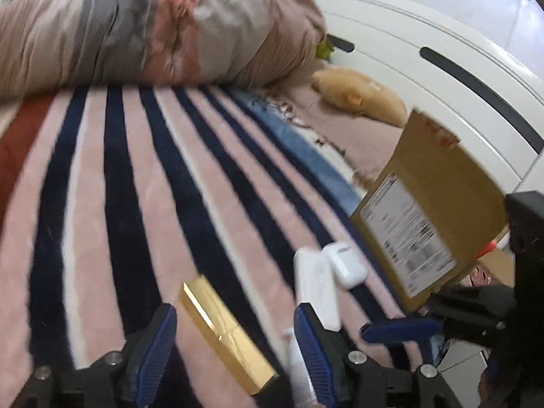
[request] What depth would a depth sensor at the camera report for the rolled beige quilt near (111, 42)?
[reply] 31.8 cm.
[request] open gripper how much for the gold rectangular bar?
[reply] 2.4 cm.
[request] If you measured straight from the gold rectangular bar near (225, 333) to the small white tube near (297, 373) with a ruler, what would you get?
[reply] 5.5 cm.
